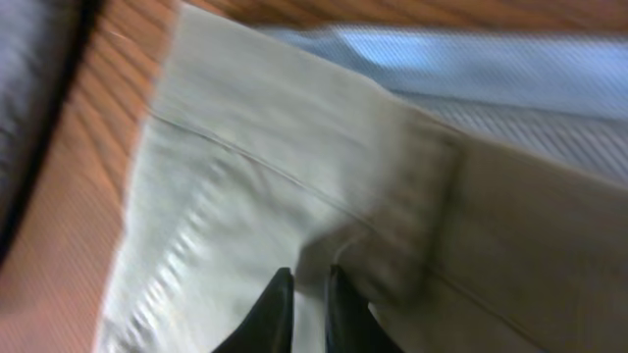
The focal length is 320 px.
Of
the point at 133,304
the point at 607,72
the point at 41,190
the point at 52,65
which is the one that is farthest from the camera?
the point at 41,190

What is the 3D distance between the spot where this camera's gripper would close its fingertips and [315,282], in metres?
0.004

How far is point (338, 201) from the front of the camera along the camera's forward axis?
9.4 cm

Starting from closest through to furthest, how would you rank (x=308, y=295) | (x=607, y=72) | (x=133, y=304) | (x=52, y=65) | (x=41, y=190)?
(x=607, y=72), (x=308, y=295), (x=133, y=304), (x=52, y=65), (x=41, y=190)

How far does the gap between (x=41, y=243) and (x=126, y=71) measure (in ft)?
0.38

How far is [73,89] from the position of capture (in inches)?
6.57

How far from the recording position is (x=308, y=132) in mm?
101

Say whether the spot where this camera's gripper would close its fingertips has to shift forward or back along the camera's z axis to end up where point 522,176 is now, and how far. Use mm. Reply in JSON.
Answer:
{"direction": "back", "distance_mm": 20}

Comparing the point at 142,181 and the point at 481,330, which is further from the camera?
the point at 142,181

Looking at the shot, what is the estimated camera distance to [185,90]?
0.13 meters

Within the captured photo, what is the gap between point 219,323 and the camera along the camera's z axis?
0.375ft

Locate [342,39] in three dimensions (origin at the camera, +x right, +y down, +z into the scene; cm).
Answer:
(1.0, -4.2, 9.8)

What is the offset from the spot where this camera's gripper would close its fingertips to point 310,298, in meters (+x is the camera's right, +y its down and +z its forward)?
(0.000, 0.003, 0.004)

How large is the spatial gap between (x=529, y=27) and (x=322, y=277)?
85 millimetres

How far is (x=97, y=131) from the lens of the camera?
0.512ft

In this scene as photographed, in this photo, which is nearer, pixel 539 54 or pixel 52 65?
pixel 539 54

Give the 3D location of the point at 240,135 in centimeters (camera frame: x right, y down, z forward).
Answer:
(-2.5, -1.4, 11.4)

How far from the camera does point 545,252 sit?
7.2cm

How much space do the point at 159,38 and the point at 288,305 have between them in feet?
0.41

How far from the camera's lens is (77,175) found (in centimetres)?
16.4

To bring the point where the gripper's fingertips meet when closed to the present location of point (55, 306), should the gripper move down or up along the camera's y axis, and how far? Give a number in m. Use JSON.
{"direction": "down", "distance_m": 0.037}

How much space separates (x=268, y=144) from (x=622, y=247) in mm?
93

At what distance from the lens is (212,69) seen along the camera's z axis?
120 mm

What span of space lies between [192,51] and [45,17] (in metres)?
0.08

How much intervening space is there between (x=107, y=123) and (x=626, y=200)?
189 mm

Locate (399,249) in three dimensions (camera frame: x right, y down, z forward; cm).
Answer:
(2.4, 2.0, 8.6)

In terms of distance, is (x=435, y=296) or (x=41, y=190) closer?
(x=435, y=296)
